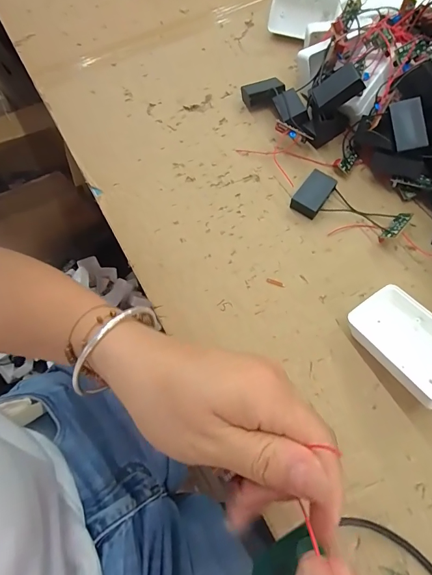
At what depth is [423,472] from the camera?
0.283 meters

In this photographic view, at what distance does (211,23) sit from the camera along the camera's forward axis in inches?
19.24

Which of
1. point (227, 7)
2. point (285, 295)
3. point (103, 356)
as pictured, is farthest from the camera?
point (227, 7)

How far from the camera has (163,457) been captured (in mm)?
501

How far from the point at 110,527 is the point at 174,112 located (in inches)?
16.93

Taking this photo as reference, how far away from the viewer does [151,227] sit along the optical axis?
0.373 metres

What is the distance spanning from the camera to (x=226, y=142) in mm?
409

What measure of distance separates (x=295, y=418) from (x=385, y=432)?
0.164 meters

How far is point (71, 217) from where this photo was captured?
42.44 inches

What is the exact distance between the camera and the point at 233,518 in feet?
0.639

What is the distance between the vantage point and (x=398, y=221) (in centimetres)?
34.0

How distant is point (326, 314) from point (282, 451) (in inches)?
7.09

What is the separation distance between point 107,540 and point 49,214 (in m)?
0.897

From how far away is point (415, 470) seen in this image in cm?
28.5

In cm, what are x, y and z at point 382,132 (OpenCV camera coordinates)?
(16.7, -15.7, 33.4)

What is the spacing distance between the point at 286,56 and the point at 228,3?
157 millimetres

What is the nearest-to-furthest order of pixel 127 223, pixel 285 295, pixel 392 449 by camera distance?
pixel 392 449 → pixel 285 295 → pixel 127 223

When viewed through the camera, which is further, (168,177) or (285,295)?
(168,177)

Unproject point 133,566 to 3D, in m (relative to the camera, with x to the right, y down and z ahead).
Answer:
(-0.073, 0.250, 0.383)

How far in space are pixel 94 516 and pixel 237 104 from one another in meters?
0.454

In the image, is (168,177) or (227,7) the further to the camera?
(227,7)

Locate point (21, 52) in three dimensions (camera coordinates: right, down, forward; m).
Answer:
(-0.275, -0.336, 0.496)

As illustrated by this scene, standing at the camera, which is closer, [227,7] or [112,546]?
[112,546]
